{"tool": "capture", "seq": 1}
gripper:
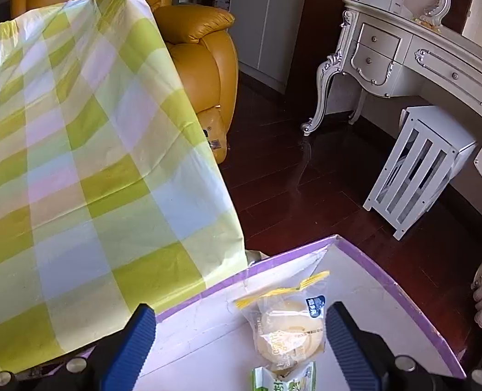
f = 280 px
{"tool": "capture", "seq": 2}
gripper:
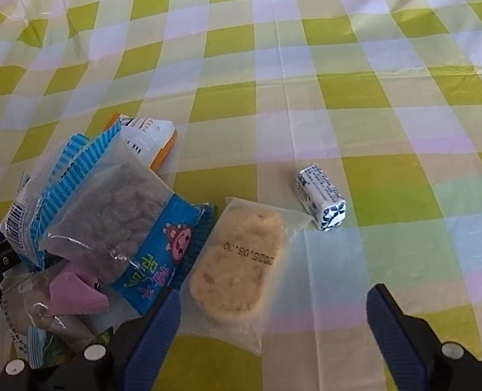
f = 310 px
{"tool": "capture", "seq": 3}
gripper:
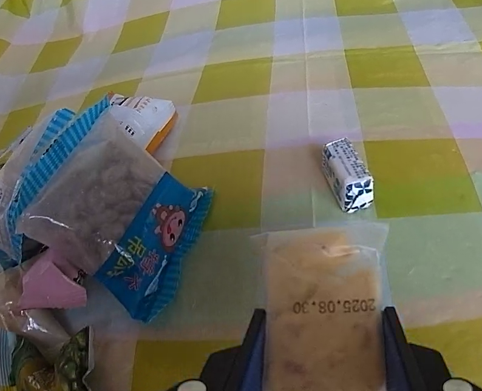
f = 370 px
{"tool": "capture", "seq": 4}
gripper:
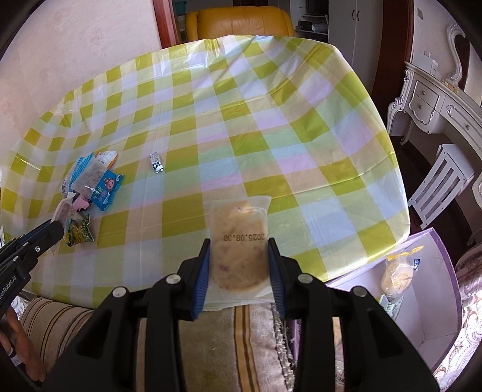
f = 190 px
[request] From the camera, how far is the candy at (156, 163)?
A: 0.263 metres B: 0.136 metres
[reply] A
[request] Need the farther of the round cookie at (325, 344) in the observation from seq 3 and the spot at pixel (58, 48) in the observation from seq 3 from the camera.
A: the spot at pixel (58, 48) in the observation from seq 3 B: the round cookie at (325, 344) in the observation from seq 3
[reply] A
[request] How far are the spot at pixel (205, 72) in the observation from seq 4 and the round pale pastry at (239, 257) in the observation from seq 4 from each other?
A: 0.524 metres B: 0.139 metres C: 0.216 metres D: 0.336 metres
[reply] A
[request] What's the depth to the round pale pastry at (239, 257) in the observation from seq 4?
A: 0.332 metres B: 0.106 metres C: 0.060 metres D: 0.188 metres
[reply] B
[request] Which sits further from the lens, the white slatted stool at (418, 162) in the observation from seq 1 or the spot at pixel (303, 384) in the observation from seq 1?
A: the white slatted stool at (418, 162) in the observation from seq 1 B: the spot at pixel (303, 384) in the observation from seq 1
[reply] A
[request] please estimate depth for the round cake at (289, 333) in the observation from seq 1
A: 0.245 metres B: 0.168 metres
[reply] A
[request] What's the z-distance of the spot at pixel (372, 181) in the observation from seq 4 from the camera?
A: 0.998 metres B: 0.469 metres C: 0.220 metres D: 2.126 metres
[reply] C
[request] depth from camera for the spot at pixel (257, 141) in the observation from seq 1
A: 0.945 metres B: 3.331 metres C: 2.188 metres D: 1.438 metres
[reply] D
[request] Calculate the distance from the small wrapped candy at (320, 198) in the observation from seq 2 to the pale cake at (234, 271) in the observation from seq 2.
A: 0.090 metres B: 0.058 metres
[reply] B
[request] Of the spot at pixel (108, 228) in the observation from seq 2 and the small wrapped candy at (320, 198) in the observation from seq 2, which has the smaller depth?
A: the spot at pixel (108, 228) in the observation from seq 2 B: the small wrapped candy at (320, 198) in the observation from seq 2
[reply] A
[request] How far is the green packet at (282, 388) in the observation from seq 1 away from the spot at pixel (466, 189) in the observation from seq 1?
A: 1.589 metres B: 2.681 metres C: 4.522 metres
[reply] A
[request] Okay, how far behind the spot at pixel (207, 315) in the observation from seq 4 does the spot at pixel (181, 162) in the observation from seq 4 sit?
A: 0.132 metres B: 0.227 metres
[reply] A
